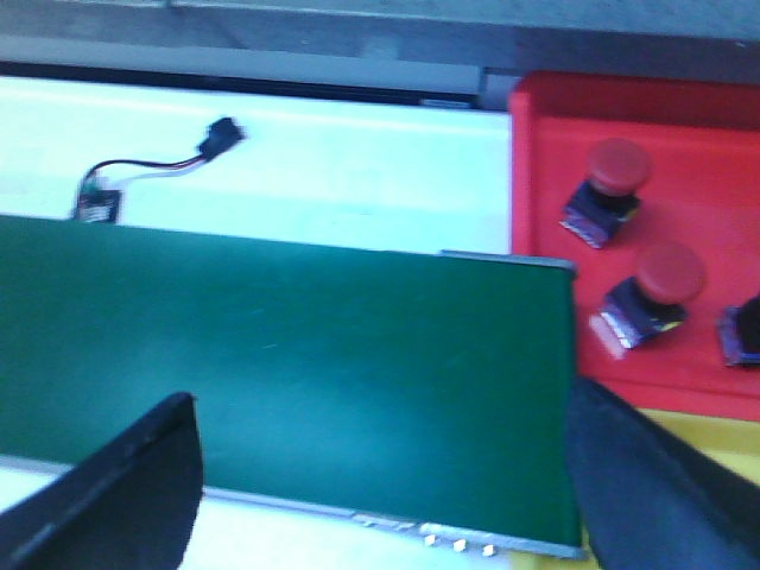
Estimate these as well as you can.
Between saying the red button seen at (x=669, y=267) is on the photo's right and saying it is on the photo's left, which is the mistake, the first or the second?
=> The second
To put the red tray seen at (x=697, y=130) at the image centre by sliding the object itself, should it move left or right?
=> Left
